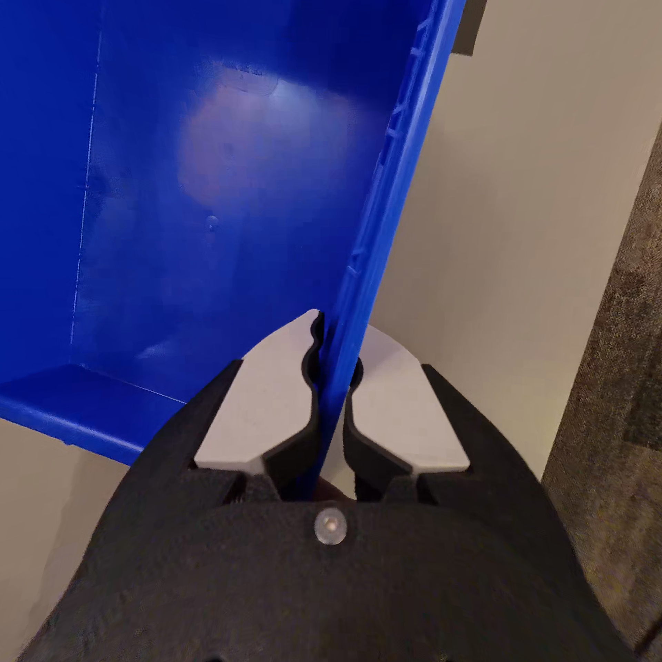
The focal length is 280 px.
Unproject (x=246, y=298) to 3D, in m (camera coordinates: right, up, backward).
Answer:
(-0.055, 0.021, -0.180)

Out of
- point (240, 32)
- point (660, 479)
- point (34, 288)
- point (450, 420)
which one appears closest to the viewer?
point (450, 420)

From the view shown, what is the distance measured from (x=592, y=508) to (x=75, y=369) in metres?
1.341

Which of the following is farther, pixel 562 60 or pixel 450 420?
pixel 562 60

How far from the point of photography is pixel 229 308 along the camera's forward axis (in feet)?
0.600

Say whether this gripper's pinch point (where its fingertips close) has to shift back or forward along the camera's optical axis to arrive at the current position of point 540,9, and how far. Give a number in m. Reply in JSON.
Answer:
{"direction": "forward", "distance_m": 0.028}

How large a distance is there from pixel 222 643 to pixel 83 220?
0.238 m

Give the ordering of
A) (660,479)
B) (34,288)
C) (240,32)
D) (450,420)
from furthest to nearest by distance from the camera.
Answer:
(660,479) > (34,288) > (240,32) > (450,420)

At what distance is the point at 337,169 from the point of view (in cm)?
15.8

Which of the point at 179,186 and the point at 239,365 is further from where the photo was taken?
the point at 179,186

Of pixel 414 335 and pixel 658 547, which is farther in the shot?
pixel 658 547

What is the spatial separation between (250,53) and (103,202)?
126 mm

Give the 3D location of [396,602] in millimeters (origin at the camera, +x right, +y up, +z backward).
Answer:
(10, -41, -42)

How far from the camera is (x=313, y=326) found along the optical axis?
0.376ft

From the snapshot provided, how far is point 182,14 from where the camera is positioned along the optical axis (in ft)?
0.498

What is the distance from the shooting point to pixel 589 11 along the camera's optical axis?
169 mm

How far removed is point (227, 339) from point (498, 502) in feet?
0.555

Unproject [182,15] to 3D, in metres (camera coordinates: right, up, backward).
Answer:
(-0.081, 0.173, -0.152)

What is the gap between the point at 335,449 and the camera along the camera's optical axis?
200mm

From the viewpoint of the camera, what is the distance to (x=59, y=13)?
0.144 m

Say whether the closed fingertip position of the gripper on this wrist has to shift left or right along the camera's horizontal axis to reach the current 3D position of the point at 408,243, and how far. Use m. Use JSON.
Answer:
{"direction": "right", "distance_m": 0.052}

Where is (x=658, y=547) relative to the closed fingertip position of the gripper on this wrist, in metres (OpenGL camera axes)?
(1.021, -0.682, -0.722)

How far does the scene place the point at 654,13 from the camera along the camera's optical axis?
0.540ft

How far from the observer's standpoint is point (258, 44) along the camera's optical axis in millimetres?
150

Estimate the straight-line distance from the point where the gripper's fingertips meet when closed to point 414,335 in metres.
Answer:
0.074

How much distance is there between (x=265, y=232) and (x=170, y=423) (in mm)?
130

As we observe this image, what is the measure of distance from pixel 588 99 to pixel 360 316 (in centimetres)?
22.1
